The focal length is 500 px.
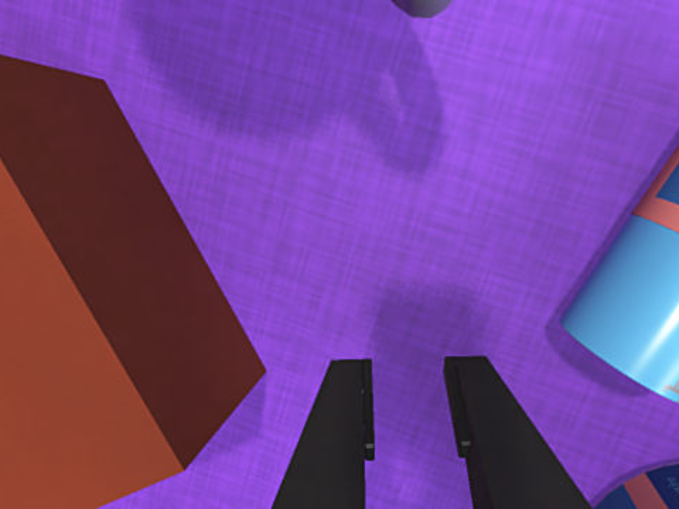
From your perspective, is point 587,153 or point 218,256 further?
point 218,256

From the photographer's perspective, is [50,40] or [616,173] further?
[50,40]

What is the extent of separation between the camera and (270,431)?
0.519 feet

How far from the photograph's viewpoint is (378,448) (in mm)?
152

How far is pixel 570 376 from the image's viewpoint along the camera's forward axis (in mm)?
137

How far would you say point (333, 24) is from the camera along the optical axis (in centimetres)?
13.2

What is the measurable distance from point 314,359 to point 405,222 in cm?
5.0

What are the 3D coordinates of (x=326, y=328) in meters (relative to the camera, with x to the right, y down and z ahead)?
(-0.004, 0.022, 0.148)

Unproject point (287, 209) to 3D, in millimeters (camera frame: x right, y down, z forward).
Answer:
(-15, -13, 144)

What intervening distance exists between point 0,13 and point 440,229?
14.1 cm

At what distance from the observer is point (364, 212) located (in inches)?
5.50

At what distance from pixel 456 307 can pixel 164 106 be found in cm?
10.1

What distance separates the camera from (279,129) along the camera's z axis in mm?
140

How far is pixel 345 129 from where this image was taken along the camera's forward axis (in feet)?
0.448

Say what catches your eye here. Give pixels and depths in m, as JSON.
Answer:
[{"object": "block", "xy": [57, 290], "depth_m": 0.103}]

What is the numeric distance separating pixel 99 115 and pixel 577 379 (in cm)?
14.9

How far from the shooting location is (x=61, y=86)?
5.04 inches
